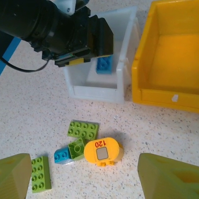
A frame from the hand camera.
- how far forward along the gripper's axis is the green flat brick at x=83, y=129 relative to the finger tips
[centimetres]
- Around 20.0 centimeters
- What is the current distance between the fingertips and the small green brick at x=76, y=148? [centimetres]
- Around 22.0 centimeters
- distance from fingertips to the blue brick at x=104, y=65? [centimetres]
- Around 28.8 centimeters
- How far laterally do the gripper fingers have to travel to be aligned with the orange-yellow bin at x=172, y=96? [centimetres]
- 13.5 centimeters to the right
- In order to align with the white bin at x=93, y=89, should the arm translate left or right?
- Right
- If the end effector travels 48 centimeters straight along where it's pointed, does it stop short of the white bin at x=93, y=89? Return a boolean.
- False
